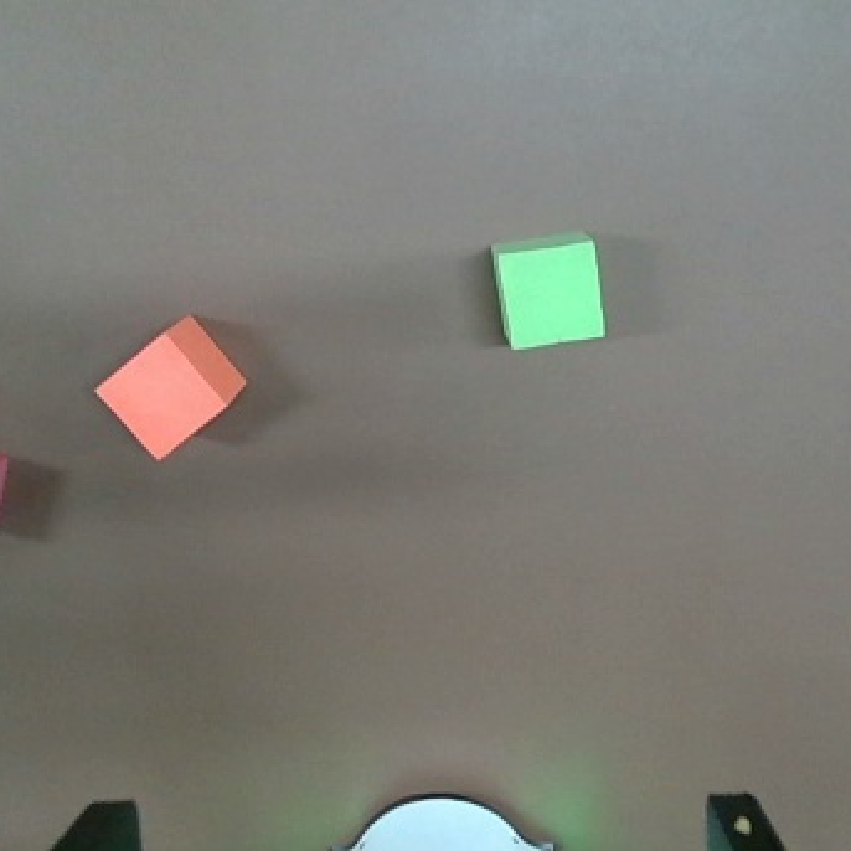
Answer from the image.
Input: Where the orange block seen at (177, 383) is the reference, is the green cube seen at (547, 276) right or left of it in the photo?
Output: right
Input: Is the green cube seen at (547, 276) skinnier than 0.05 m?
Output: nope
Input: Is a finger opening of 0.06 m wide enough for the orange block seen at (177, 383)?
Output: nope
